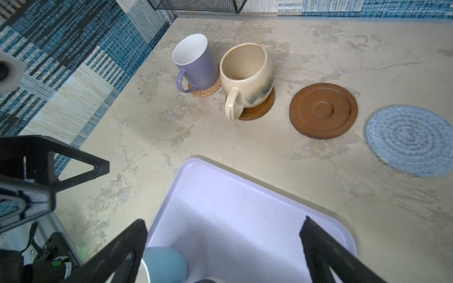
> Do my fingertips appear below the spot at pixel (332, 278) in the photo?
No.
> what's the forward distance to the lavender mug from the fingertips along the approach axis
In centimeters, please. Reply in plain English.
Approx. 31.0 cm.
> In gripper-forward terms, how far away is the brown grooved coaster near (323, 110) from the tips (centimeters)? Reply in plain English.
Approximately 22.3 cm.
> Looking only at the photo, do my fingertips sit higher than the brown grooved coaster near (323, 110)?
No.
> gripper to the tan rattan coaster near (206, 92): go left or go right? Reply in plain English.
For the tan rattan coaster near (206, 92), it's left.
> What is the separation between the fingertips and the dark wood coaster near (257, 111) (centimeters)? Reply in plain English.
That's about 27.0 cm.
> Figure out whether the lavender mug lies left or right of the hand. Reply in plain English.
Left.
